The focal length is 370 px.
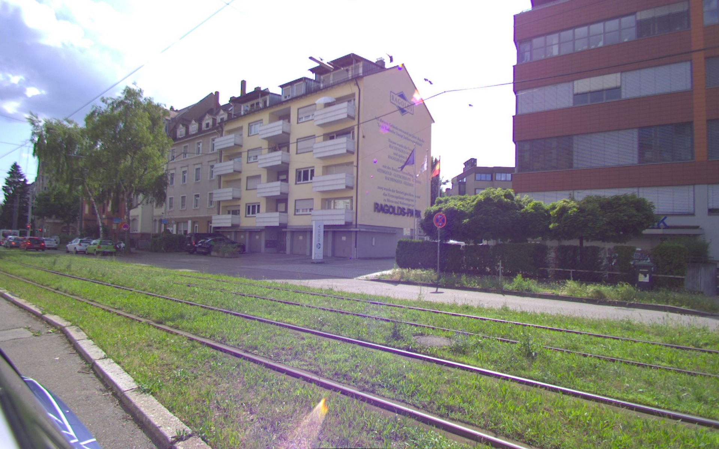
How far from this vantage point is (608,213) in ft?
49.7

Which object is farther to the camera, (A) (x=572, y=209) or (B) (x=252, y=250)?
(B) (x=252, y=250)

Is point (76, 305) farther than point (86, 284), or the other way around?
point (86, 284)

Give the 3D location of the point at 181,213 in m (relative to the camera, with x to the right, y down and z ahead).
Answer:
(-22.17, -1.20, 47.89)

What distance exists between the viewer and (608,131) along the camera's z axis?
27866mm

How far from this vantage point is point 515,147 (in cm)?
3137

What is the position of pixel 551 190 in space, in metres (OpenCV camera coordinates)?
(15.64, -2.51, 29.52)

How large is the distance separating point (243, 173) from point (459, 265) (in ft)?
93.7

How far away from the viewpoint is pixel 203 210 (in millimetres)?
44634

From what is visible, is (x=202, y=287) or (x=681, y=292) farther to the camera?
(x=681, y=292)

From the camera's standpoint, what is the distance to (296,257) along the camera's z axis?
1320 inches

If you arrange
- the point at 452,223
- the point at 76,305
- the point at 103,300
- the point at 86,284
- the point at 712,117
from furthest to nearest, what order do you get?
the point at 712,117 → the point at 452,223 → the point at 86,284 → the point at 103,300 → the point at 76,305

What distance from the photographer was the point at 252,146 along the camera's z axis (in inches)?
1548

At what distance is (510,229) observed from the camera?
1737 centimetres

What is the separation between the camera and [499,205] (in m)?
17.1

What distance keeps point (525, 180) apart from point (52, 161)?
1690 inches

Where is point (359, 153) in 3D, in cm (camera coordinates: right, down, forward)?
(44, -552, 3027)

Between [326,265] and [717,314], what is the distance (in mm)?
19070

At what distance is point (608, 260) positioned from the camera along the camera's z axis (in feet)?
48.4

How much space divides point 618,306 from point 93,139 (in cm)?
3976

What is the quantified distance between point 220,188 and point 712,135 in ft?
141

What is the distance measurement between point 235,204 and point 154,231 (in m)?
19.7

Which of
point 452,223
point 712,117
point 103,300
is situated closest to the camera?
point 103,300
